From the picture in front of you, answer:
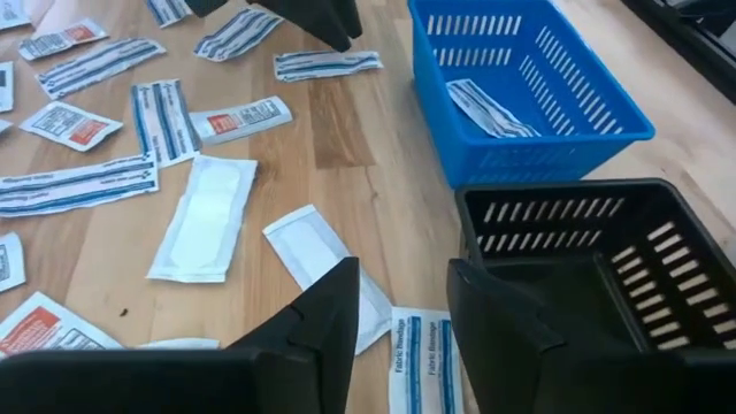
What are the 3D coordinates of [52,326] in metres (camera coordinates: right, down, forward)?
(-0.149, 0.055, 0.174)

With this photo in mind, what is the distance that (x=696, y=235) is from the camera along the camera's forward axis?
16.7 centimetres

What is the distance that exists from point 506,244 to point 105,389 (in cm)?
19.5

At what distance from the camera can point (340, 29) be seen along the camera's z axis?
0.281 meters

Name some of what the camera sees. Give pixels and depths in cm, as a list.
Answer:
- plain white packet (311, 248): 20.8 cm
- fabric bandage packet (420, 352): 17.8 cm
- black tray (598, 265): 21.2 cm

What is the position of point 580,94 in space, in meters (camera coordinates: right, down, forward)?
(0.139, -0.075, 0.245)

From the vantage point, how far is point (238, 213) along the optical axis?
218 mm

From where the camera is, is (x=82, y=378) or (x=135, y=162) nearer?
(x=82, y=378)

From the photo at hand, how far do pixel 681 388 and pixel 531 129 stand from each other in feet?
0.855

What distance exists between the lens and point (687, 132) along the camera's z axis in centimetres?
28.8

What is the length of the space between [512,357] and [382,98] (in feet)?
0.808

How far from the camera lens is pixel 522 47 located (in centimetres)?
30.1

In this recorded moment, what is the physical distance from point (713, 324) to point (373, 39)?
30.1 centimetres

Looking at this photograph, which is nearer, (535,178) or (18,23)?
(535,178)

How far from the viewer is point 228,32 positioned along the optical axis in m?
0.324

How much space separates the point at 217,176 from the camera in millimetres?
232

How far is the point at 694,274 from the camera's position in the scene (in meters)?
0.166

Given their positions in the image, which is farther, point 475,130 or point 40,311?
point 475,130
